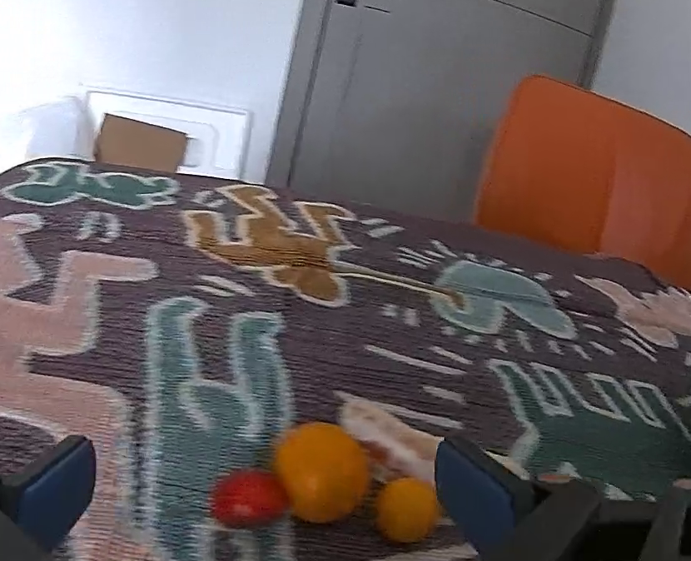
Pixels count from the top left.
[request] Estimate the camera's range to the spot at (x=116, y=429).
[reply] 0.22 metres
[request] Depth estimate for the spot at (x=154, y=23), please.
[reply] 1.49 metres
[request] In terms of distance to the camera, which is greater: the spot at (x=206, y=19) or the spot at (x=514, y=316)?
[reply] the spot at (x=206, y=19)
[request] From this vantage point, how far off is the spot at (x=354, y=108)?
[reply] 1.67 metres
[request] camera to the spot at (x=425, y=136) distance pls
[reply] 1.73 metres
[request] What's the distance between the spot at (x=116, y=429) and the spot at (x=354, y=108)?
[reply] 1.54 metres
